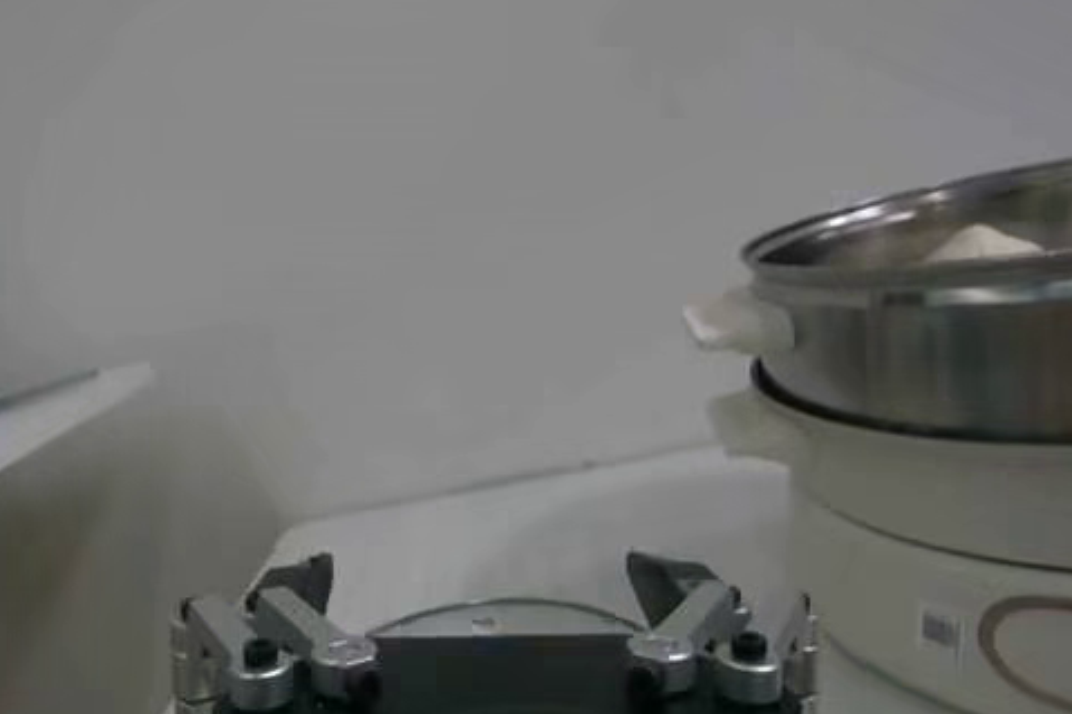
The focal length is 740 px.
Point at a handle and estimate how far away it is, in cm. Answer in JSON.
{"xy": [737, 323], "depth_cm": 37.6}
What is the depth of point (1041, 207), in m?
0.45
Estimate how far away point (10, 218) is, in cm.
74.3
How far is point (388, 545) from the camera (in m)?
0.68
